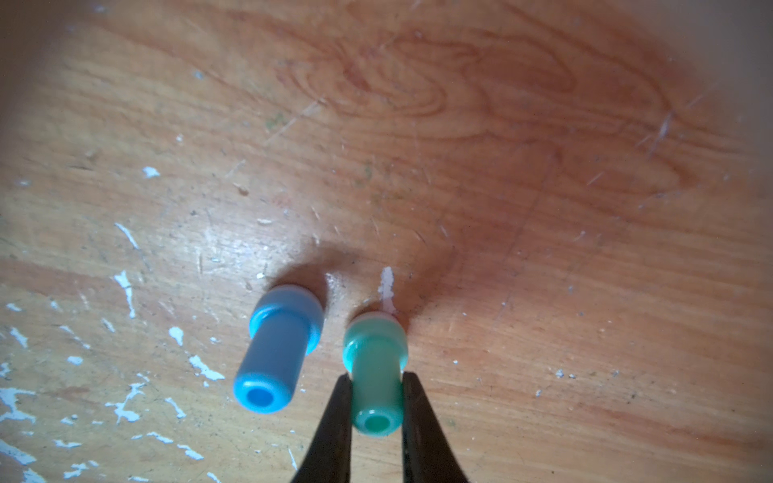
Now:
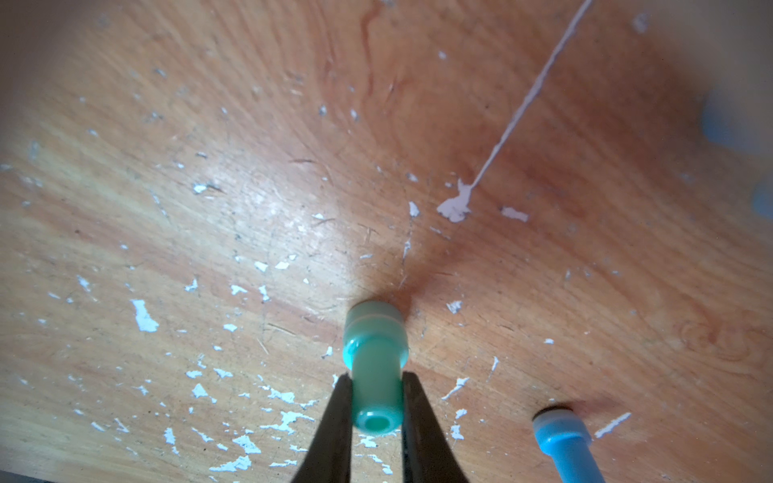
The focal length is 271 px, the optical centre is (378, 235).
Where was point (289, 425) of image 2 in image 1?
[17, 410]
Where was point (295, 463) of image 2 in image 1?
[82, 467]
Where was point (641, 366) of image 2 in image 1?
[310, 172]
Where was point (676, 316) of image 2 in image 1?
[257, 54]
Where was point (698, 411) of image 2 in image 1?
[478, 231]
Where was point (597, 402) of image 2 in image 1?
[320, 261]
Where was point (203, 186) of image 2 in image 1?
out of view
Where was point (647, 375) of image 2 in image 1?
[335, 186]
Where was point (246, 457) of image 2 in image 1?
[26, 470]
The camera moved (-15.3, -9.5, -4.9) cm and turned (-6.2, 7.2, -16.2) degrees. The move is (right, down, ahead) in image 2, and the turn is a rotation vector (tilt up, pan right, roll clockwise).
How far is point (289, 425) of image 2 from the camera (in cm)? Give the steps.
In image 1: (17, 410)
Lens distortion: small, but non-square pixels can throw off triangulation
Depth ≈ 16.4 cm
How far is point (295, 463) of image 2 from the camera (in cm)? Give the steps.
In image 1: (82, 467)
Lens distortion: small, but non-square pixels can throw off triangulation
Depth ≈ 18.8 cm
